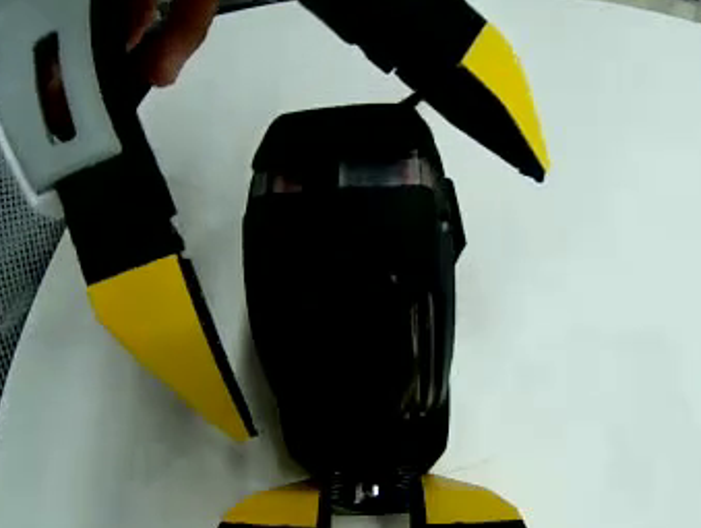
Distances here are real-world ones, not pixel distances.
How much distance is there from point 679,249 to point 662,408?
8.3 cm

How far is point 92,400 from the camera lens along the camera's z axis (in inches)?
5.85

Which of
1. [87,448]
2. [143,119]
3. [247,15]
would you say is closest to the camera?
[87,448]

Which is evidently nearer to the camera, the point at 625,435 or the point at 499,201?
the point at 625,435

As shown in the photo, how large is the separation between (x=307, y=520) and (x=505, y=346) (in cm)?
9.4

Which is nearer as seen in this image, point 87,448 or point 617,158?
point 87,448

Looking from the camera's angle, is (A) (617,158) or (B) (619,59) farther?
(B) (619,59)

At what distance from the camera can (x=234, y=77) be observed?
0.965 ft

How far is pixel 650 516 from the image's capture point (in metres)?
0.099

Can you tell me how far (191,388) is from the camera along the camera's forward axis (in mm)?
92

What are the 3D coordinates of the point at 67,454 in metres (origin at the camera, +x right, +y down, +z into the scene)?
(-0.113, 0.074, 0.134)

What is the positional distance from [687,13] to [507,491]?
411.7 cm

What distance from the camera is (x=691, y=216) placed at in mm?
172

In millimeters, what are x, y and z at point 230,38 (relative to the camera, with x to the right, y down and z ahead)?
(-112, -206, 352)

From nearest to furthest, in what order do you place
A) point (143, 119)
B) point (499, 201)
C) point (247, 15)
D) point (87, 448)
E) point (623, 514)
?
point (623, 514)
point (87, 448)
point (499, 201)
point (143, 119)
point (247, 15)

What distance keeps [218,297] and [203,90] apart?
19.0 cm

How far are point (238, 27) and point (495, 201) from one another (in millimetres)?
317

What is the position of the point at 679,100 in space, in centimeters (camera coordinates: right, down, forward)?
(24.1, -12.4, 24.0)

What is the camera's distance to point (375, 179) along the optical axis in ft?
0.280

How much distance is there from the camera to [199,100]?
0.280 metres

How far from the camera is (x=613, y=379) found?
132mm

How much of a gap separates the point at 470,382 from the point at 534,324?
3.4cm

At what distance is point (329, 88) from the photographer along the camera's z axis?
266 millimetres
